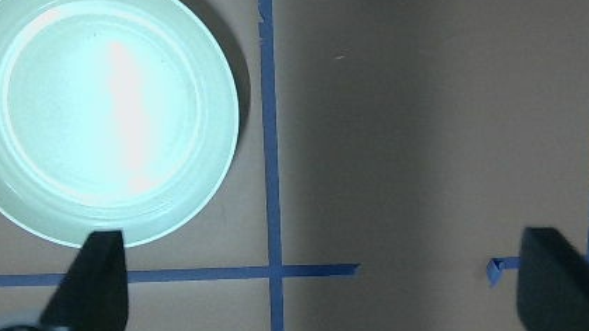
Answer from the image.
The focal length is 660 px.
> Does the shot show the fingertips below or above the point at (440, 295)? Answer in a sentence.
In the shot, the fingertips are above the point at (440, 295).
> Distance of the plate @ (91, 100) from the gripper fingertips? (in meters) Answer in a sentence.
The distance from the fingertips to the plate @ (91, 100) is 0.334 meters.
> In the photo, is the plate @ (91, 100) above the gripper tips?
Yes.
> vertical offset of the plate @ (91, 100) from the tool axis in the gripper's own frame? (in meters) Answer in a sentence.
The TCP, moving up or down in the gripper frame to center on the plate @ (91, 100), needs to go 0.031 meters down.
